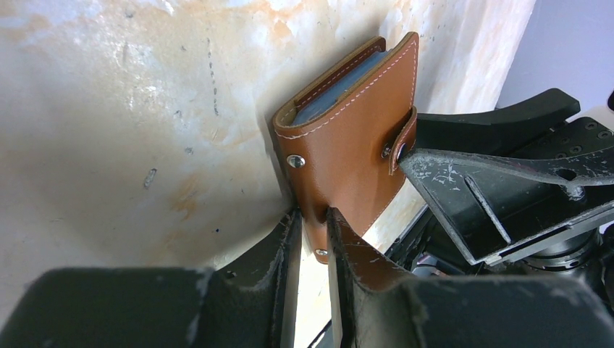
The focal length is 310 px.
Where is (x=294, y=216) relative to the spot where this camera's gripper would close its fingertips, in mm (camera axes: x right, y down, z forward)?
(-7, -2, -23)

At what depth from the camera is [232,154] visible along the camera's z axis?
105 millimetres

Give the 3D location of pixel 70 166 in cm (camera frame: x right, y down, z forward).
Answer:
(-5.4, -0.2, 6.9)

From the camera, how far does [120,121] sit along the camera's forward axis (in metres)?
0.073

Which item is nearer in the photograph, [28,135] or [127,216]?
[28,135]

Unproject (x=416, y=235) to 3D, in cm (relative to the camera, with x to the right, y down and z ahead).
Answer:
(12.6, 7.5, 37.7)

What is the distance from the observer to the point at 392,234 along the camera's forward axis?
1.065ft

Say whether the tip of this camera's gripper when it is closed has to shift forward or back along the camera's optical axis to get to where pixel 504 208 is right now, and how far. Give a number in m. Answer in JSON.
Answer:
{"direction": "forward", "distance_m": 0.021}

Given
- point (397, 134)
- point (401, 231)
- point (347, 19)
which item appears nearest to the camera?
point (347, 19)

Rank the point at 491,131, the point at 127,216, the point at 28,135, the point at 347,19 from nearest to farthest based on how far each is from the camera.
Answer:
the point at 28,135, the point at 127,216, the point at 347,19, the point at 491,131

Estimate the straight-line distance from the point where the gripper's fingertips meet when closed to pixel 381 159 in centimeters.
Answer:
4.7

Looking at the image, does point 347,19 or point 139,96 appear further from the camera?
point 347,19

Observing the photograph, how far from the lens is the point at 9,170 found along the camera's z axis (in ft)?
0.200

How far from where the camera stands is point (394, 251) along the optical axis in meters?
0.353

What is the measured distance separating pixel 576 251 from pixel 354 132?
0.184m

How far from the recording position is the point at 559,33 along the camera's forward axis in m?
0.457

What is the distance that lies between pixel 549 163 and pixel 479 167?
1.43 inches

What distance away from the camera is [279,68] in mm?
106

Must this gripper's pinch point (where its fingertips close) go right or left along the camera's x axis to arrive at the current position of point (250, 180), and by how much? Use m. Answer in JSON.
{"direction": "left", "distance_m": 0.023}

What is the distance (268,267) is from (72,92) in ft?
0.187

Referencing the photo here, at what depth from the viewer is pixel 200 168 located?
0.097 meters

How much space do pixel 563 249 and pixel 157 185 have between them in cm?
23.9

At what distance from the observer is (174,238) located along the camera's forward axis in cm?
10.0

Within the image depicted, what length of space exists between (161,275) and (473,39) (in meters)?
0.304

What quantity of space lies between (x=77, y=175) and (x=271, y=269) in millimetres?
49

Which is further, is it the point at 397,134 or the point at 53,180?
the point at 397,134

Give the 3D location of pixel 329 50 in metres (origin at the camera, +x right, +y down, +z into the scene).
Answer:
(0.007, -0.048, 0.122)
